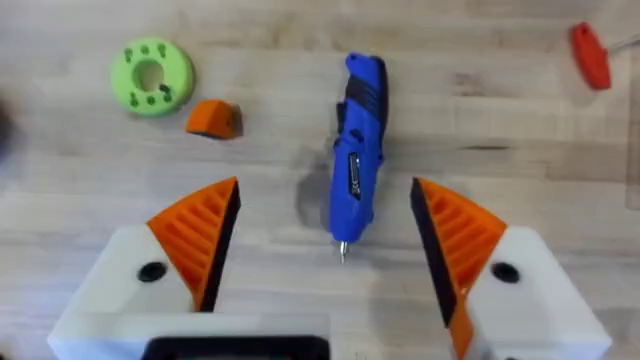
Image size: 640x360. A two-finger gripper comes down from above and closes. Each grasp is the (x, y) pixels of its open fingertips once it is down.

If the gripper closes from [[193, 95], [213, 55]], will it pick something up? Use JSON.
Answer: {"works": false, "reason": "finger_hits_object"}

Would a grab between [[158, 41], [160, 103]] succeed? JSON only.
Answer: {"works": false, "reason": "finger_hits_object"}

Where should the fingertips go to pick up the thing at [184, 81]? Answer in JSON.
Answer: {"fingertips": [[157, 77], [177, 37]]}

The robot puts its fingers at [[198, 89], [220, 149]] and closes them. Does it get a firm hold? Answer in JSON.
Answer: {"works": true}

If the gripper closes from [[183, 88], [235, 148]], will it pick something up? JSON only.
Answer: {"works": true}

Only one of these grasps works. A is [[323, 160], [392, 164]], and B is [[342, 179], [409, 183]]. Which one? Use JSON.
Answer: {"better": "A", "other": "finger_hits_object"}

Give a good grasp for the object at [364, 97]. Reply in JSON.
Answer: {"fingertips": [[323, 160], [391, 165]]}

